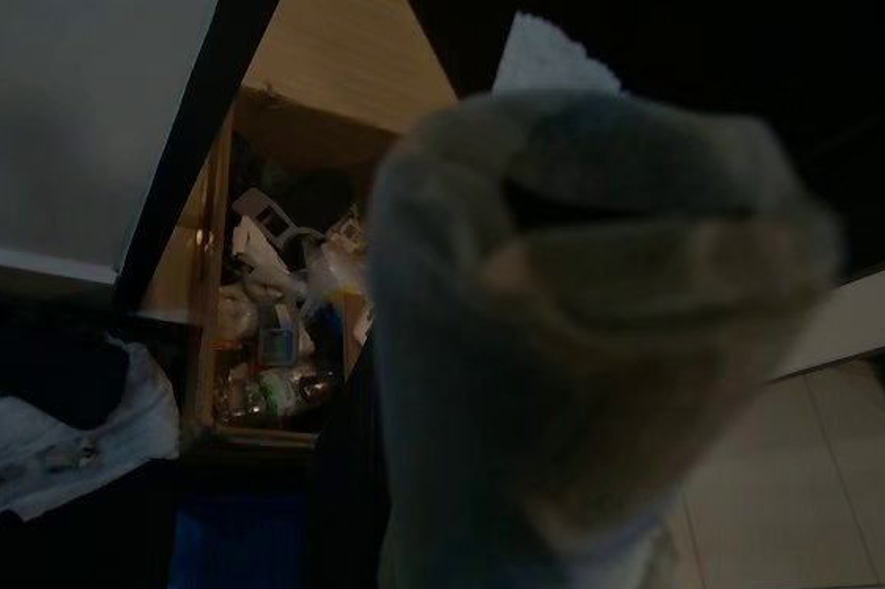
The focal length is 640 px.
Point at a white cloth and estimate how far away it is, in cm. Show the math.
Pixel: (37, 463)
Edge pixels: (11, 397), (60, 504)
Span in pixels = √((60 - 11)² + (504 - 397)²) = 118 px
True span ≈ 12.0 cm
Distance from the camera = focal length · true span / span in pixels = 640 · 12.0 / 118 = 65.1 cm
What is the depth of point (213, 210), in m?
0.720
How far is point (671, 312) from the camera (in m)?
0.093
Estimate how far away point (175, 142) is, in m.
0.466
